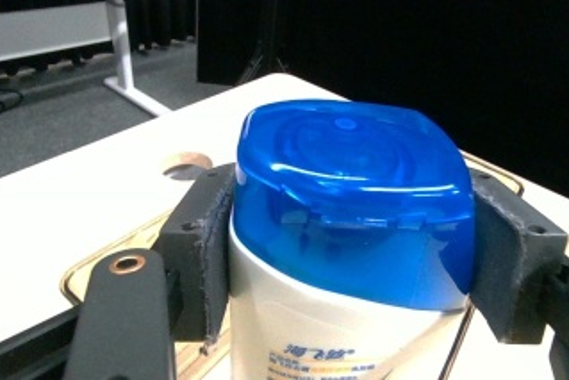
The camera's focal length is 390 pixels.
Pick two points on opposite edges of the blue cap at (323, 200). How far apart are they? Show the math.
Actual size ≈ 4.7 cm
Edge pixels: (236, 195), (473, 211)
Apparent size = √((473 - 236)² + (211 - 195)²) = 238 px
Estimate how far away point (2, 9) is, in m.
1.49
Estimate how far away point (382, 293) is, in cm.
7.4
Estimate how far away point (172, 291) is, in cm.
6.9
